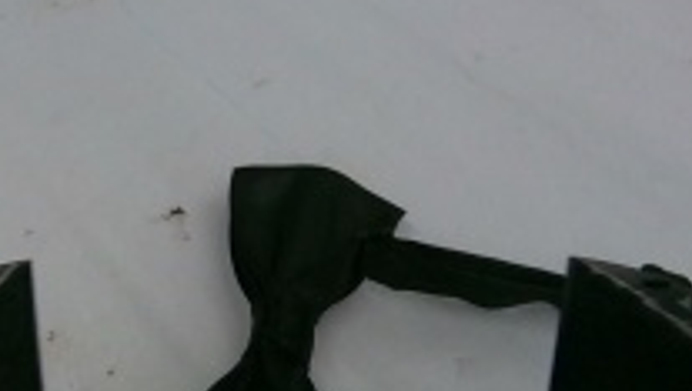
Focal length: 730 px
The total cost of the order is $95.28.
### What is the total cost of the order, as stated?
$95.28

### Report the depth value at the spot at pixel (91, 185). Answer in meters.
0.214

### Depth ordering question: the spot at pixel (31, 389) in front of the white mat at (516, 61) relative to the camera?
yes

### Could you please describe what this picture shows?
The picture shows a black bow tie with its strap lying on a pale, slightly marked surface, with dark gripper jaws visible at the lower left and right edges.

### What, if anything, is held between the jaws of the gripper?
The gripper does not appear to be holding anything between its jaws.

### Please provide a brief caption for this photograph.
Black bow tie on white surface

